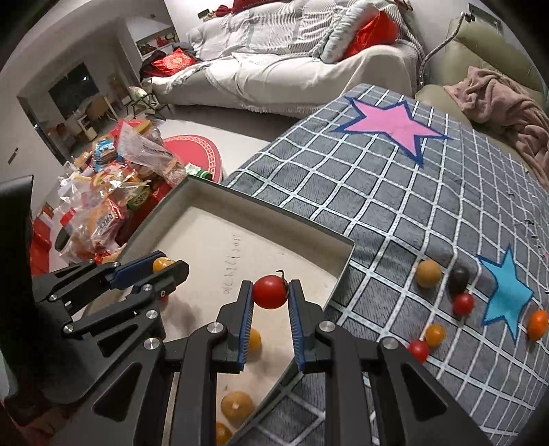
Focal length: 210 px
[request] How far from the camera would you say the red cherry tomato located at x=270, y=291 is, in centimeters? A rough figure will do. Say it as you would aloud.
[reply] eleven centimetres
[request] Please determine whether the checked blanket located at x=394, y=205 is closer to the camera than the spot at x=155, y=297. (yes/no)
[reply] no
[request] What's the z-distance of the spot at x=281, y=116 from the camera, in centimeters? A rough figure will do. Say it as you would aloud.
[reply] one hundred twenty-nine centimetres
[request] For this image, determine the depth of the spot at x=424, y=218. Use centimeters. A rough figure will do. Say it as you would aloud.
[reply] nineteen centimetres
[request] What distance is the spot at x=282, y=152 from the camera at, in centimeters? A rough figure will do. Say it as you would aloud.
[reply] twenty-eight centimetres
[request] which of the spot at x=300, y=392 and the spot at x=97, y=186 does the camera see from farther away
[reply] the spot at x=97, y=186
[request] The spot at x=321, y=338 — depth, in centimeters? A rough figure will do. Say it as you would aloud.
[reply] seven centimetres
